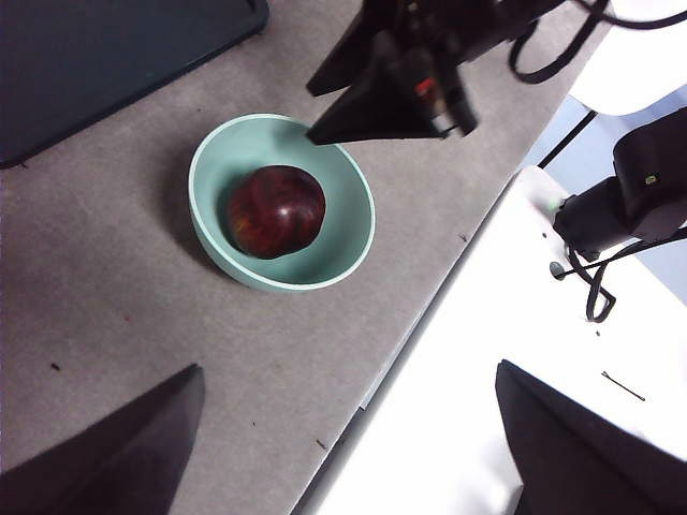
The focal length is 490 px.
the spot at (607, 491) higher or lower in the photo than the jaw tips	lower
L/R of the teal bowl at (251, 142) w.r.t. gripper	left
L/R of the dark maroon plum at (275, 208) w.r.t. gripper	left
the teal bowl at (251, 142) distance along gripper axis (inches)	9
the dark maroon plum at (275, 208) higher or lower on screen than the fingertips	higher
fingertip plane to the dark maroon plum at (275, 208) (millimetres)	176
